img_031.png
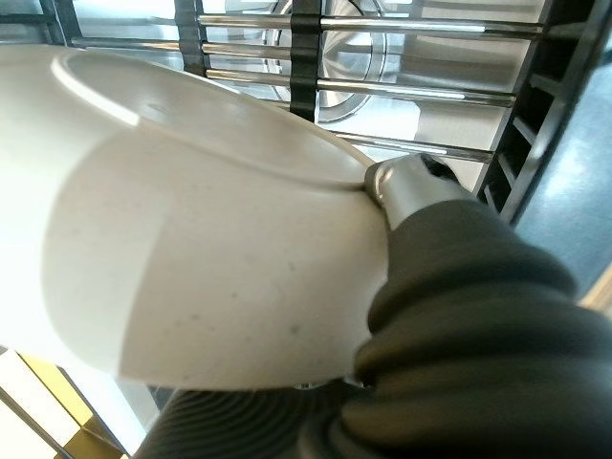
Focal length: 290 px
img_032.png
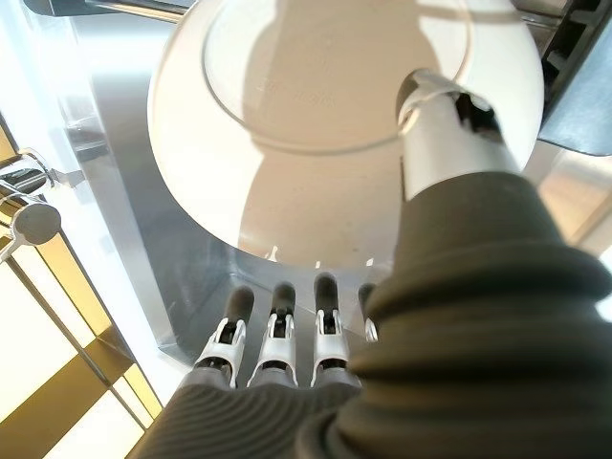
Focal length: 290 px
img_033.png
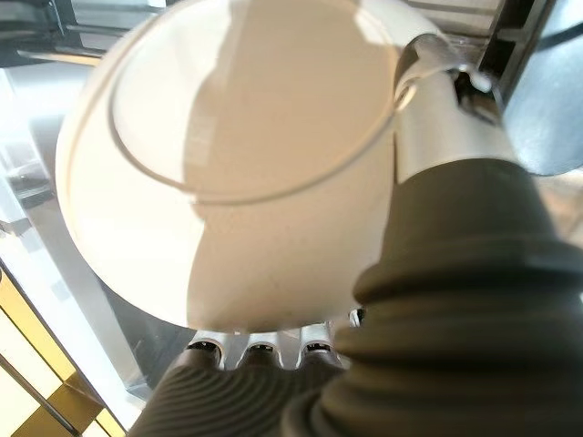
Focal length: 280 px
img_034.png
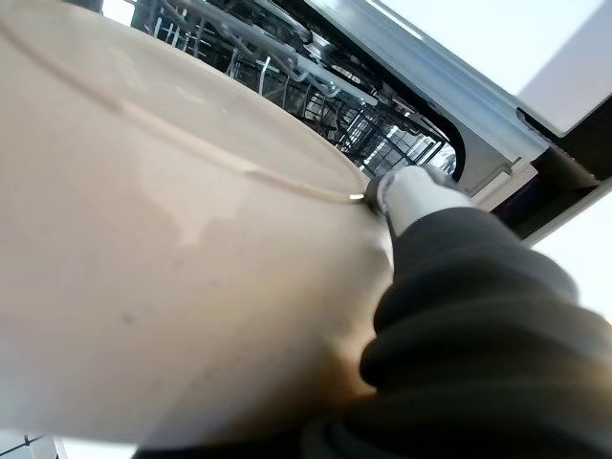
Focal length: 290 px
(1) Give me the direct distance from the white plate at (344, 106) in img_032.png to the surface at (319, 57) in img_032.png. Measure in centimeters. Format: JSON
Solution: {"value_cm": 2.4}
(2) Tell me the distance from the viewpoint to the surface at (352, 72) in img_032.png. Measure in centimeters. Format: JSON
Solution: {"value_cm": 12.2}
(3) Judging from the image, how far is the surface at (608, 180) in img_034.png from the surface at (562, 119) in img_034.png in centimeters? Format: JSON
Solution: {"value_cm": 4.0}
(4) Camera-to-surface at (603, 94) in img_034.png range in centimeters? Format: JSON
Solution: {"value_cm": 13.4}
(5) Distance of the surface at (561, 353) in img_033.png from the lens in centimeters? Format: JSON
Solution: {"value_cm": 4.1}
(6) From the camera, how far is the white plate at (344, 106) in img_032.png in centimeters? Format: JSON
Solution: {"value_cm": 12.2}
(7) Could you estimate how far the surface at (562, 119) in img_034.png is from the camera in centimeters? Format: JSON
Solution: {"value_cm": 14.9}
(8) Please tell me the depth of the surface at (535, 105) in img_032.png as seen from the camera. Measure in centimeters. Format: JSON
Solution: {"value_cm": 13.1}
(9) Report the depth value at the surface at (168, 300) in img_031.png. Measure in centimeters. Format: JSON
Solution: {"value_cm": 6.4}
